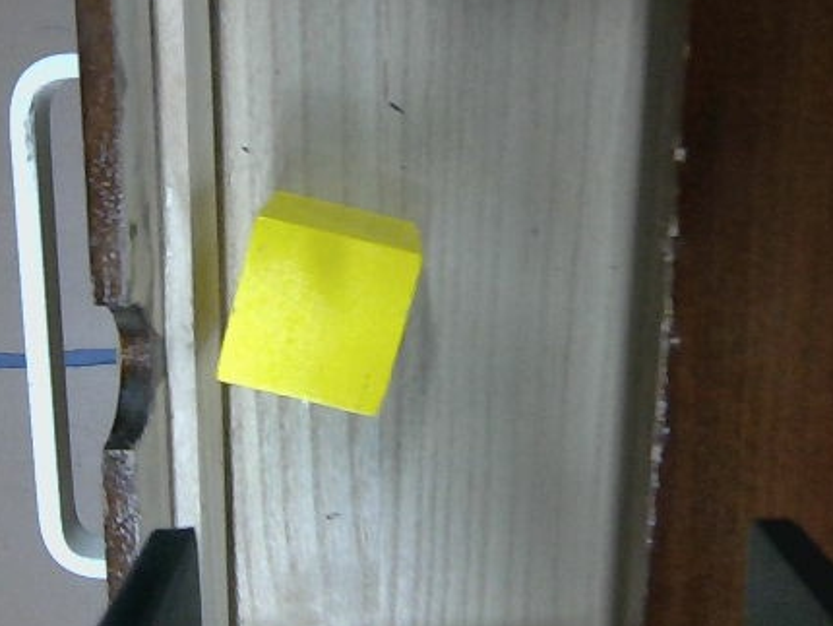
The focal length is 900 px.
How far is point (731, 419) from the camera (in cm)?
22.4
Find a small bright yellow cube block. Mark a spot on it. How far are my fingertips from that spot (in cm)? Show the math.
Where the fingertips would meet: pixel (466, 543), depth: about 16.0 cm
Small bright yellow cube block: pixel (328, 280), depth: about 24.4 cm
Forward = object depth - fingertip depth = 24.4 - 16.0 = 8.4 cm
Right of the fingertips: about -3.1 cm
Down from the fingertips: about -4.1 cm
Total distance = sqrt(forward^2 + right^2 + down^2) = sqrt(8.4^2 + (-3.1)^2 + (-4.1)^2) = 9.8 cm
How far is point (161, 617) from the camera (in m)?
0.125
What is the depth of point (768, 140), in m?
0.211
